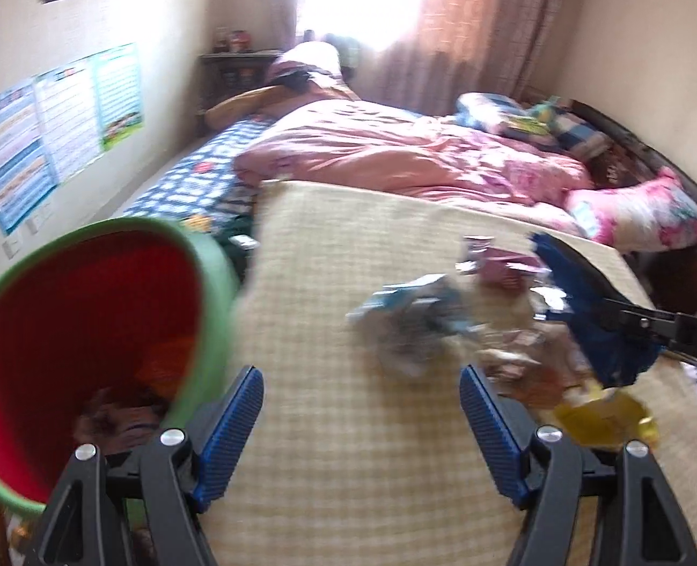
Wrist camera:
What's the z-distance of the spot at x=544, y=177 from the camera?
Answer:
approx. 114.0 cm
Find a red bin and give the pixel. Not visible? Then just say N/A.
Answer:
x=81, y=345
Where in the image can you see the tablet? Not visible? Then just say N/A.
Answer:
N/A
